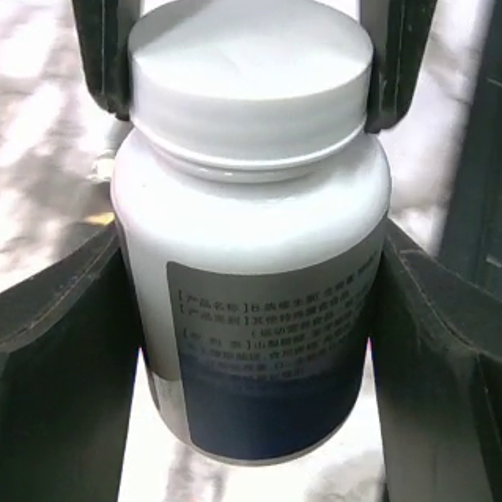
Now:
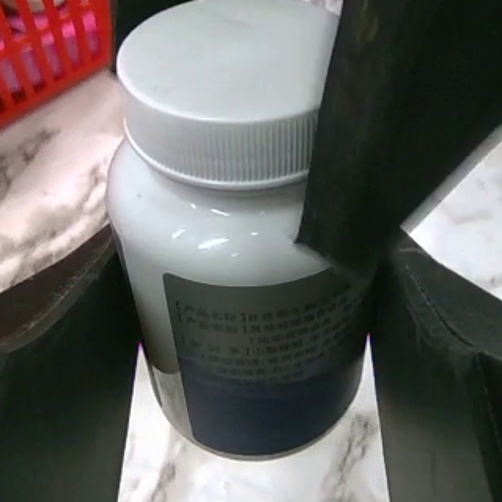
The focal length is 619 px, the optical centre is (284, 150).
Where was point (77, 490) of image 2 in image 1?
on the gripper
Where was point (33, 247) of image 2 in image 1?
out of view
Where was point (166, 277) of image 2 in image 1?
moved
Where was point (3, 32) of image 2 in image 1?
out of view
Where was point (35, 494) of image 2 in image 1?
on the gripper
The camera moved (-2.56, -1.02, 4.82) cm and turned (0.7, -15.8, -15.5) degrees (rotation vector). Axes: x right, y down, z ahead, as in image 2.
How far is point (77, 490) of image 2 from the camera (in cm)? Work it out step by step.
In image 1: it moves with the camera, so can't triangulate
Depth ≈ 9.5 cm
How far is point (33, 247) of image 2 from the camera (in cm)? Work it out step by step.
In image 1: out of view, so can't triangulate
Depth ≈ 36.0 cm
